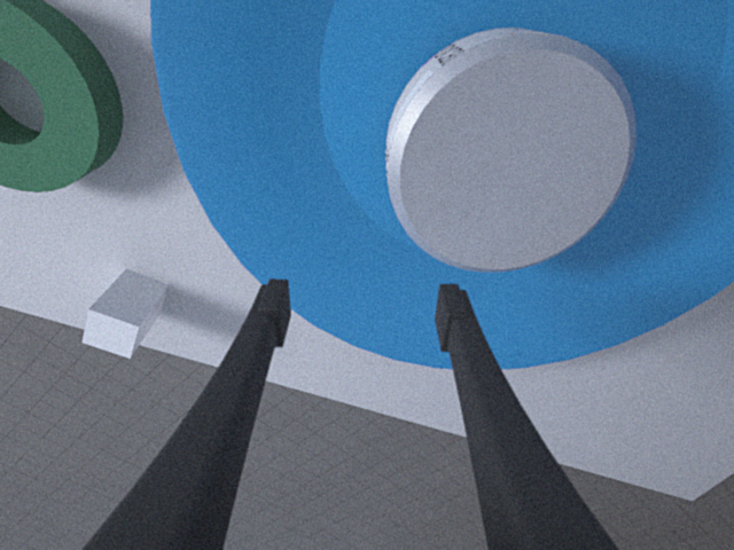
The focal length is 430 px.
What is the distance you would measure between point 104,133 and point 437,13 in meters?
0.133

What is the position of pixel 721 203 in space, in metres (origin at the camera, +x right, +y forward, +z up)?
(0.150, 0.182, 0.030)

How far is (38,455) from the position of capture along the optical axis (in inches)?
12.03

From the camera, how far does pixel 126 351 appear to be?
7.95 inches

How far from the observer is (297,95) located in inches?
6.54

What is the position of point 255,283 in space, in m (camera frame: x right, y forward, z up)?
(-0.058, 0.222, -0.004)

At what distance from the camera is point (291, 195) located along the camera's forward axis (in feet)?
0.604

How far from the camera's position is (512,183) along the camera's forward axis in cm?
15.0

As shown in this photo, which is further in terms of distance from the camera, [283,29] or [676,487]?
[676,487]

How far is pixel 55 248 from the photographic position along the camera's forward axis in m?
0.212

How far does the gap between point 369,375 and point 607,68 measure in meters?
0.189

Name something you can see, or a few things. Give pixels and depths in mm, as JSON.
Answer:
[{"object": "can", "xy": [508, 149], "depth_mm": 144}, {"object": "block", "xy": [125, 313], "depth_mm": 196}, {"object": "plate", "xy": [318, 174], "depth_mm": 183}]

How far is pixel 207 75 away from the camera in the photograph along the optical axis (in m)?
0.154

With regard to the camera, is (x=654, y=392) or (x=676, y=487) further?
(x=676, y=487)

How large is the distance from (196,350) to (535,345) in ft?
0.609

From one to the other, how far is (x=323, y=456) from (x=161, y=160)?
219 mm

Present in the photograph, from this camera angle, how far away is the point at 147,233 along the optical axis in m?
0.207
